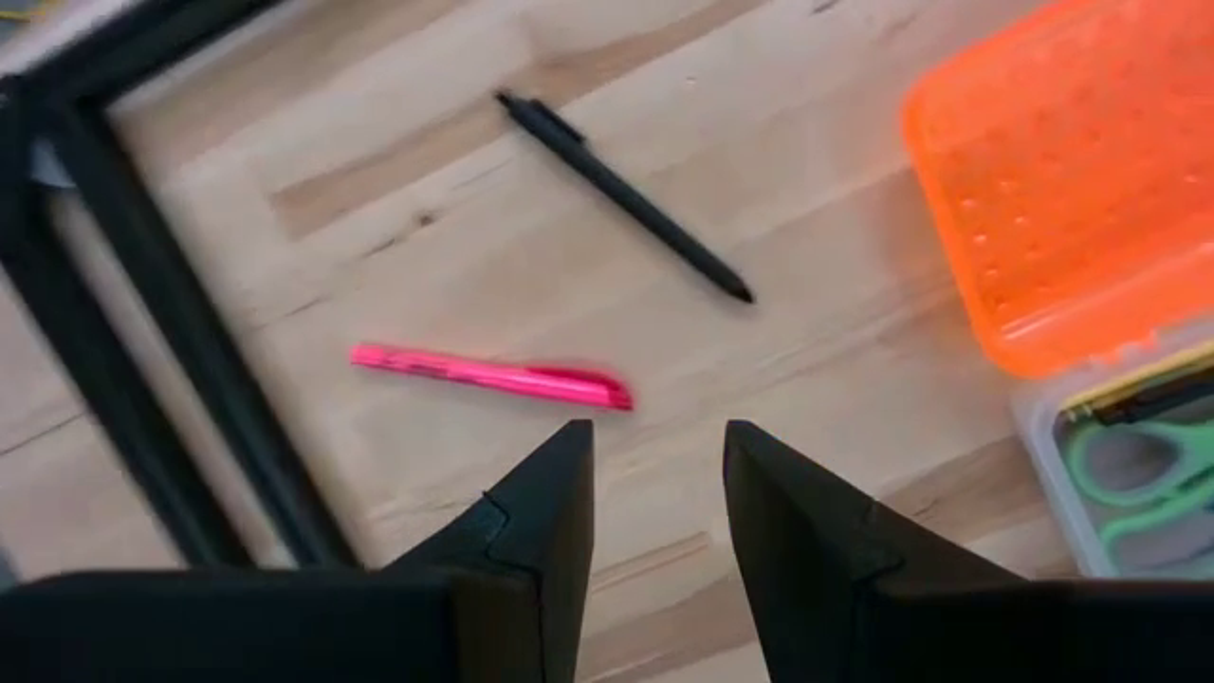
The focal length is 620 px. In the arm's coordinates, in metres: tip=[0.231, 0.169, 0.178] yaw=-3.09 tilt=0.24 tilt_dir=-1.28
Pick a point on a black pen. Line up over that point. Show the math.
Black pen: at (623, 196)
Spot straight below the gripper: (657, 344)
Gap right in the image ~ -0.016 m
Gap up in the image ~ 0.067 m
Image right, in the arm's axes = (cos(yaw), sin(yaw)) = (cos(-3.09), sin(-3.09)) = (-0.999, -0.052)
Image up, in the arm's axes = (-sin(yaw), cos(yaw)) = (0.052, -0.999)
Move = gap right * image right + gap up * image up = -0.016 * (-0.999, -0.052) + 0.067 * (0.052, -0.999) = (0.019, -0.066) m
Goal = tip + move = (0.231, 0.169) + (0.019, -0.066) = (0.250, 0.103) m
Distance to move = sqrt(0.019**2 + (-0.066)**2) = 0.069 m
Lined up before the move (within 0.02 m)? 0.069 >= 0.02, so no
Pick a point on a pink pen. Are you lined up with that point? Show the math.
Pink pen: at (490, 376)
Spot straight below the gripper: (657, 344)
Gap right in the image ~ -0.078 m
Gap up in the image ~ -0.015 m
Image right, in the arm's axes = (cos(yaw), sin(yaw)) = (cos(-3.09), sin(-3.09)) = (-0.999, -0.052)
Image up, in the arm's axes = (-sin(yaw), cos(yaw)) = (0.052, -0.999)
Move = gap right * image right + gap up * image up = -0.078 * (-0.999, -0.052) + (-0.015) * (0.052, -0.999) = (0.077, 0.019) m
Goal = tip + move = (0.231, 0.169) + (0.077, 0.019) = (0.308, 0.188) m
Distance to move = sqrt(0.077**2 + 0.019**2) = 0.079 m
Lined up (within 0.02 m)? 0.079 >= 0.02, so no
